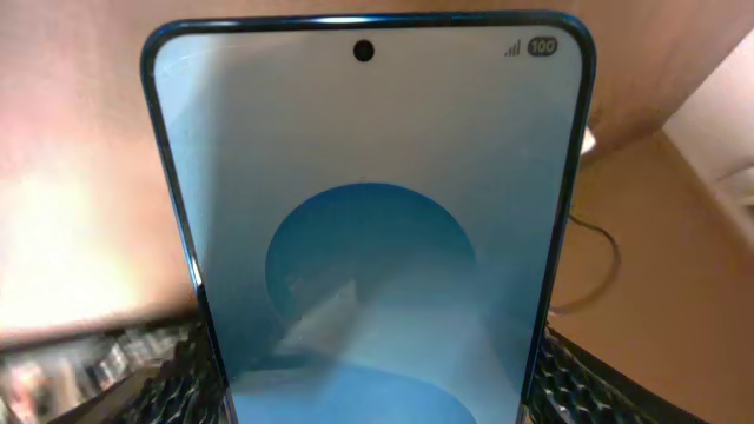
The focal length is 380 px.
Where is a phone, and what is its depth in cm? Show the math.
Location: (370, 134)
Opposite edges: (177, 217), (566, 217)
Size in the image = 566 - 177 = 389 px
True size ≈ 7.7 cm
Distance from the camera = focal length · true size / size in the image = 380 · 7.7 / 389 = 7.5 cm
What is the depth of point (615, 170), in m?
0.822
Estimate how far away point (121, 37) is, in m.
0.129
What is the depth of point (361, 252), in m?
0.078
